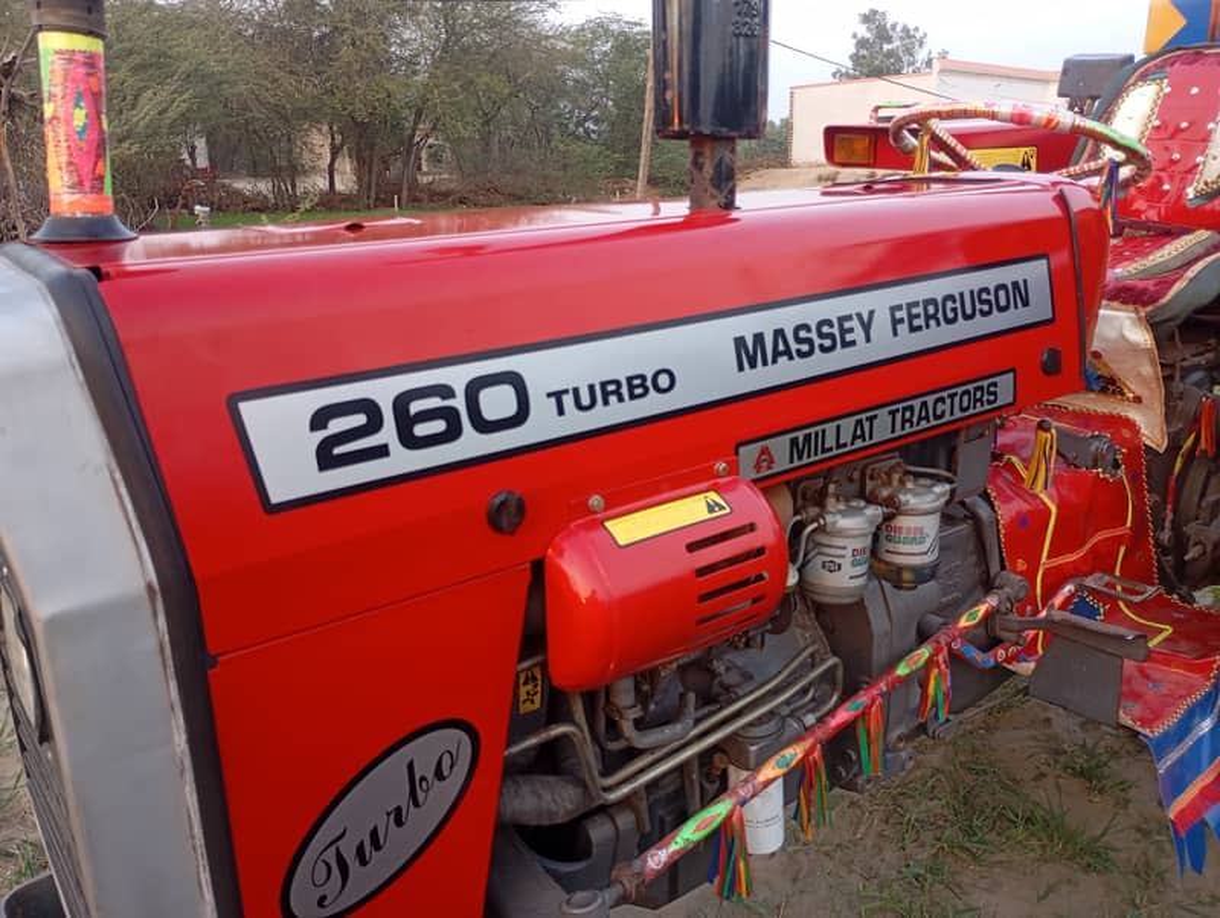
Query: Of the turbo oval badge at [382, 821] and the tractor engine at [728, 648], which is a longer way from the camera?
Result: The tractor engine
